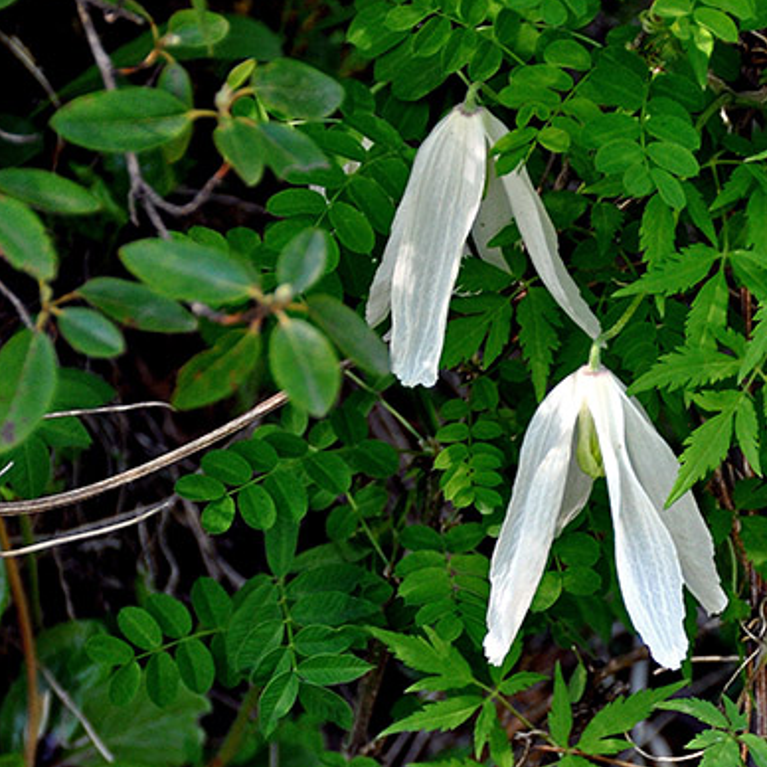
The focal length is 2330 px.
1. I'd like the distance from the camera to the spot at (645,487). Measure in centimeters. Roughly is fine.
36cm
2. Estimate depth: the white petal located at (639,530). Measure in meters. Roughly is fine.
0.35m
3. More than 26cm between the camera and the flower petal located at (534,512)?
yes
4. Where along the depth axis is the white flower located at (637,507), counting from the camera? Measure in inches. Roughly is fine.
14in
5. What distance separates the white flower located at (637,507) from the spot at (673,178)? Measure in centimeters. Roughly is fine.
5cm
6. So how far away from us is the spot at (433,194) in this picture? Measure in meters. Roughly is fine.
0.36m
